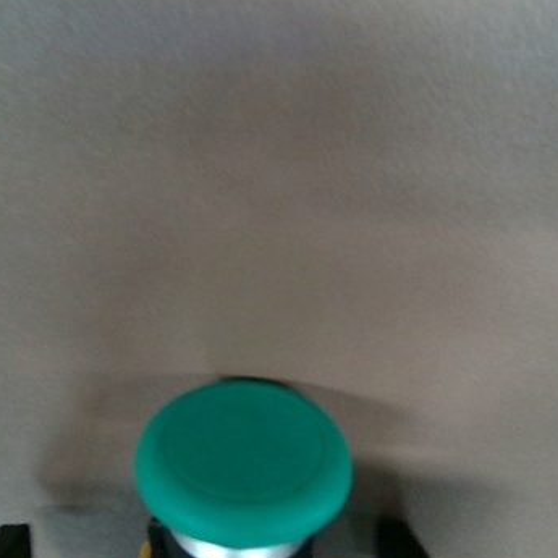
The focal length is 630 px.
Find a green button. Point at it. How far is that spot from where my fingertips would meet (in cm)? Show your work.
Where the fingertips would meet: at (206, 540), depth ≈ 16.4 cm
Green button: at (243, 461), depth ≈ 11.1 cm
Forward = object depth - fingertip depth = 11.1 - 16.4 = -5.3 cm
Right of the fingertips ≈ 1.0 cm
Down from the fingertips ≈ -3.4 cm
Straight-line distance = √(forward² + right² + down²) = √((-5.3)² + 1.0² + (-3.4)²) = 6.4 cm
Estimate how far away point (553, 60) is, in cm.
9.6
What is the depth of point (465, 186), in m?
0.106
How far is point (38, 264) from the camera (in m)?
0.121
